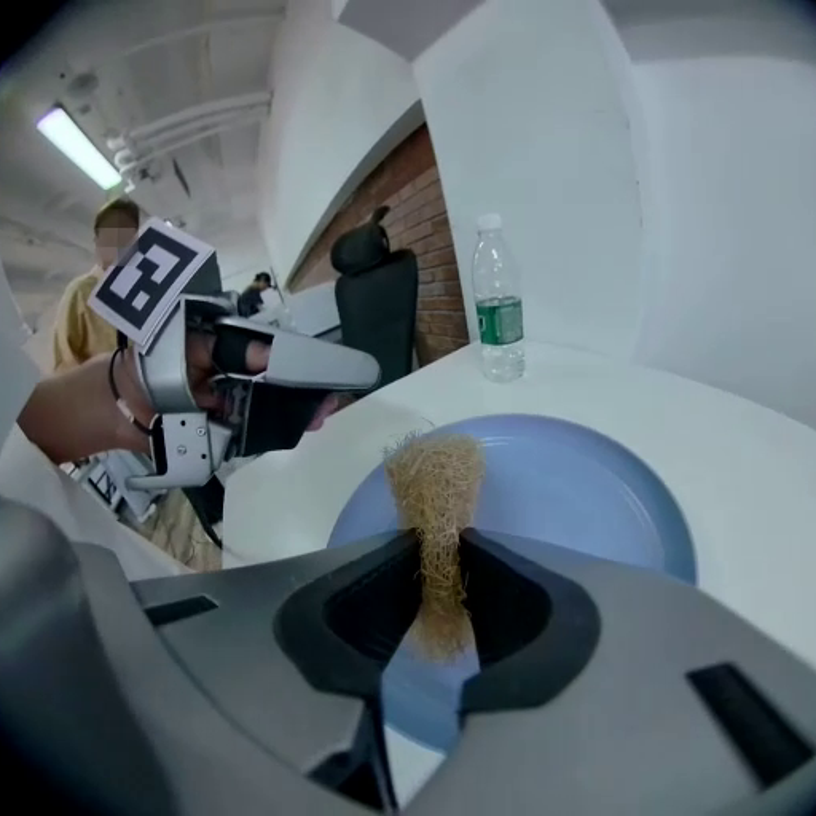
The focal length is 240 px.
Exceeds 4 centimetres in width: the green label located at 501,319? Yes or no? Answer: yes
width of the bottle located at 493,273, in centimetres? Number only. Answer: 5.9
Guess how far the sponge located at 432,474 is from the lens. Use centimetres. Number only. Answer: 10.1
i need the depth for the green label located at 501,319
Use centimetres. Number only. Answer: 29.9
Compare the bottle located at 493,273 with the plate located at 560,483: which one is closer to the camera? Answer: plate
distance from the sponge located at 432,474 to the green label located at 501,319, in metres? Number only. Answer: 0.259
